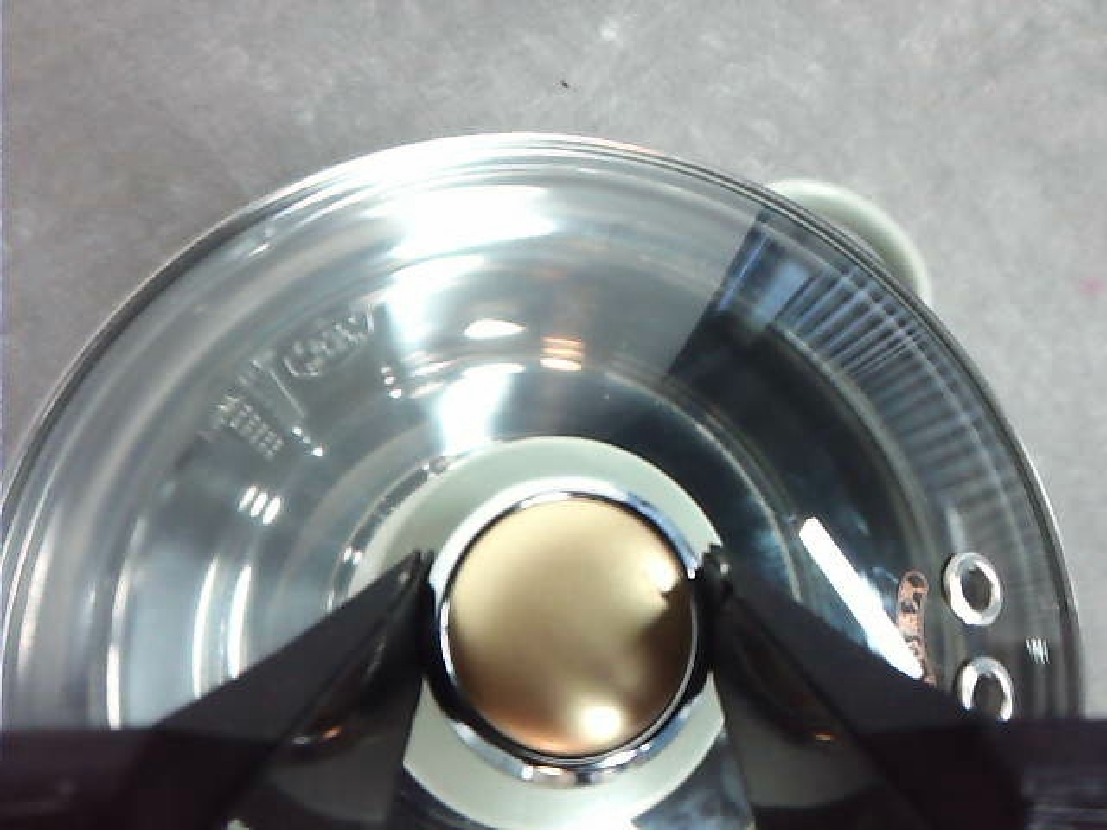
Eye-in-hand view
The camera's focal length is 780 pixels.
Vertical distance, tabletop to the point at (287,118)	0.00m
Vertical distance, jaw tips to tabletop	0.20m
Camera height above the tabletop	0.33m
